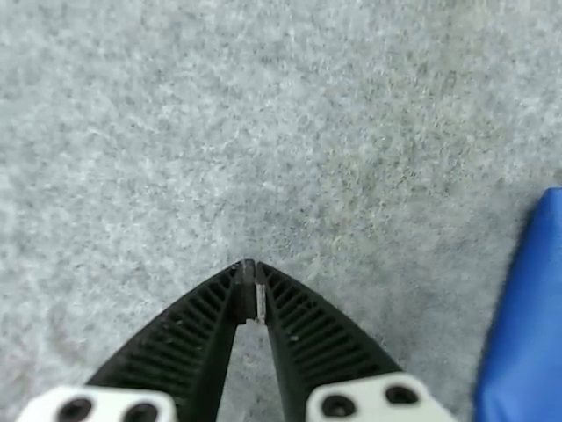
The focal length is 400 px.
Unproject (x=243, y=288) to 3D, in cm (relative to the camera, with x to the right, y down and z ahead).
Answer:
(-0.8, 2.4, 11.4)

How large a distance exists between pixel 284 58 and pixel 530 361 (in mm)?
137

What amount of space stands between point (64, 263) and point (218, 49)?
0.253ft

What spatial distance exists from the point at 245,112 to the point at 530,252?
0.353 feet

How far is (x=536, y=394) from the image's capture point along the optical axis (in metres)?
0.145

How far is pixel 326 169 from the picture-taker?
12.6 cm

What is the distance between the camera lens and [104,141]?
0.116 meters

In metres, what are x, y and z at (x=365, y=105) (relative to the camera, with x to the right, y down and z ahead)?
(0.030, -0.031, 0.126)

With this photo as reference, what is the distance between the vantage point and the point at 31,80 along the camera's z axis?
0.112 metres

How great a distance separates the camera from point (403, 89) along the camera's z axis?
127 millimetres

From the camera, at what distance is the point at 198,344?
0.089 m

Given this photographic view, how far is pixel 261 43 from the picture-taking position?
0.119 meters

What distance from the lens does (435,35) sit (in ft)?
0.416

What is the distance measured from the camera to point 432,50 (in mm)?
127

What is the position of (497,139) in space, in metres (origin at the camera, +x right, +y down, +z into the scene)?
(0.075, -0.022, 0.133)

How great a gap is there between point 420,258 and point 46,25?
133 mm

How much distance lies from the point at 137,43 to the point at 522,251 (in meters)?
0.142

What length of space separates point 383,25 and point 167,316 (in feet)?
0.346
